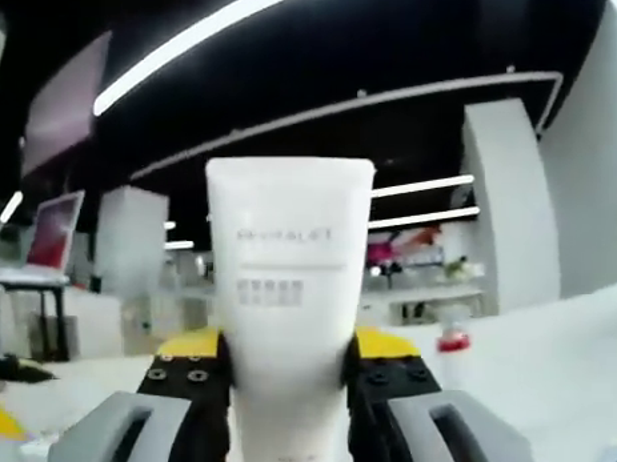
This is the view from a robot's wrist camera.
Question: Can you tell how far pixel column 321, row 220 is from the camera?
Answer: Close to 0.08 meters.

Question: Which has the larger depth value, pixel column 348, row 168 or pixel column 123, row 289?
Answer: That's pixel column 123, row 289.

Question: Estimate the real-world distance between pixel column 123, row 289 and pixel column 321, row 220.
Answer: ~4.27 meters

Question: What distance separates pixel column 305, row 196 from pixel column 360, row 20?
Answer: That's roughly 2.30 meters.

